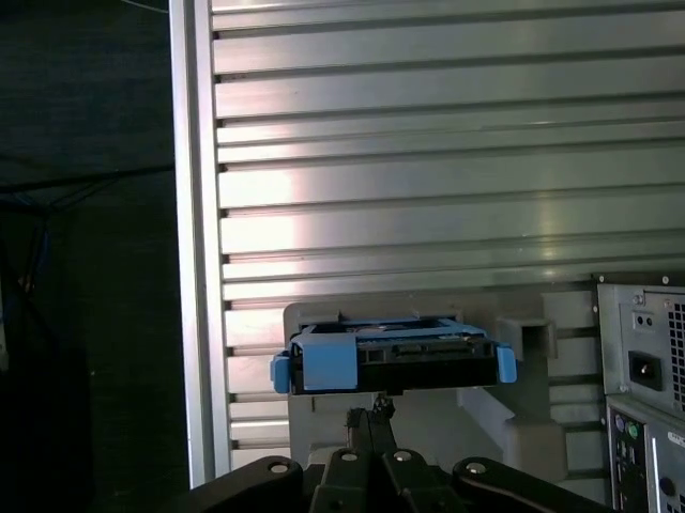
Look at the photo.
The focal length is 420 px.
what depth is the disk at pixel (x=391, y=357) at Looks like 206 millimetres.
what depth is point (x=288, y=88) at Looks like 368 millimetres.
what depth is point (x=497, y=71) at Looks like 365 millimetres.
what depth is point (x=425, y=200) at Looks like 363 millimetres.
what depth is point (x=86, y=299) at Looks like 1195 millimetres.
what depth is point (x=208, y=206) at Looks like 365 millimetres.
